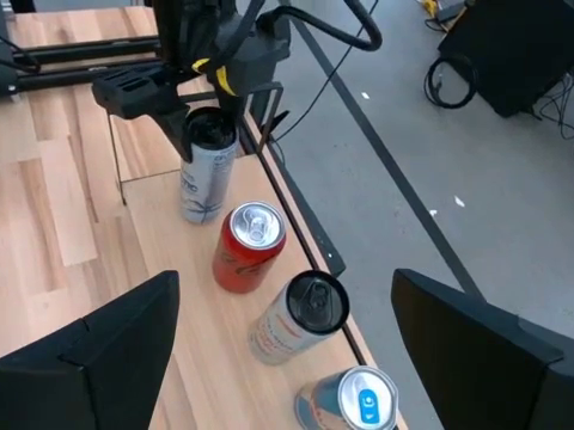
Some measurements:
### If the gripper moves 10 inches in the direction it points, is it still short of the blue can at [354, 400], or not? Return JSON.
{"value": false}

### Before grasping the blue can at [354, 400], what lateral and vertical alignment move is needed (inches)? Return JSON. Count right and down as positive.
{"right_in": 2.8, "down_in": 7.5}

